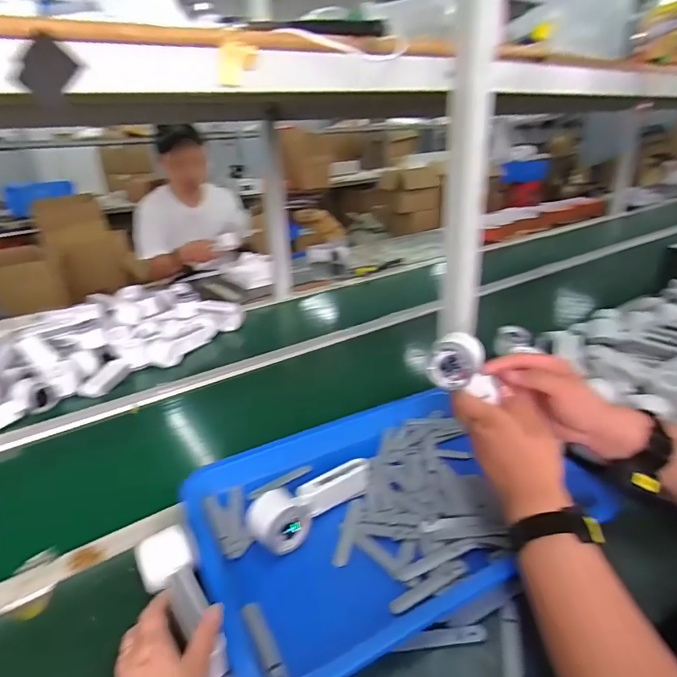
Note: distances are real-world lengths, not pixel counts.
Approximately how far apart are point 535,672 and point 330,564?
0.725 feet

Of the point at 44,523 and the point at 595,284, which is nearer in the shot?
the point at 44,523

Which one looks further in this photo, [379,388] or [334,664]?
[379,388]

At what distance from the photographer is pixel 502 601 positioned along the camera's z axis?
459mm

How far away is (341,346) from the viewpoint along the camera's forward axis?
1.27 m

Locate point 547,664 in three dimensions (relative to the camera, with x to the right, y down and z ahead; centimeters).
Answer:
(18.9, 29.5, 40.4)

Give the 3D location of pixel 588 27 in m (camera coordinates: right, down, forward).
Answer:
(0.535, -0.664, 0.987)

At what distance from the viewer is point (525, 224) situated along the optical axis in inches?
86.67

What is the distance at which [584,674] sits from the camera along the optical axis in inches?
14.13

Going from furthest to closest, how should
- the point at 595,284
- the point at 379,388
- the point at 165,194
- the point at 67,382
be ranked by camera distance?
the point at 165,194 > the point at 595,284 > the point at 379,388 > the point at 67,382

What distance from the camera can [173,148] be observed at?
167.5 centimetres

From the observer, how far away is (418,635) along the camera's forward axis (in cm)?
43.7

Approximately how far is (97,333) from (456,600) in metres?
0.92

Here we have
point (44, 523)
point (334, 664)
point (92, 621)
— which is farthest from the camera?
point (44, 523)

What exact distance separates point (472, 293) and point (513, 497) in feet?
1.22

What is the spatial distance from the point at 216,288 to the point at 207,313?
376 mm

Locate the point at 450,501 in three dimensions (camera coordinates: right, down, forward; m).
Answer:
(0.143, 0.208, 0.571)

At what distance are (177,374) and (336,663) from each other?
741mm

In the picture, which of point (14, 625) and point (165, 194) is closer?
point (14, 625)

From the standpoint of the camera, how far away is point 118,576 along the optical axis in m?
0.52

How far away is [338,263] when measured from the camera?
69.93 inches

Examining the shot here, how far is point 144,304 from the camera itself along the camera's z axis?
3.782ft

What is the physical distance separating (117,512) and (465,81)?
90.7cm
